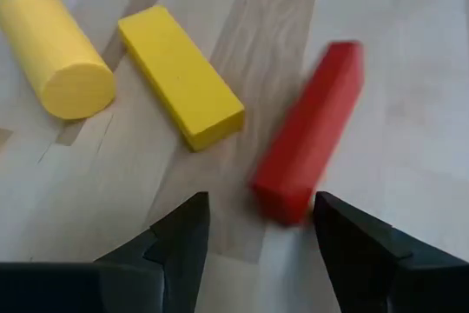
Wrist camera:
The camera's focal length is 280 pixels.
<question>If someone meant to list the long red block located at (290,170) and the yellow block located at (205,107) from right to left but mistakenly went left to right, which would they name first, the yellow block located at (205,107) or the long red block located at (290,170)?
A) the long red block B) the yellow block</question>
<answer>B)</answer>
<question>Shove the long red block located at (290,170) away from the yellow block located at (205,107): does it go right or left in this picture?
A) right B) left</question>
<answer>A)</answer>
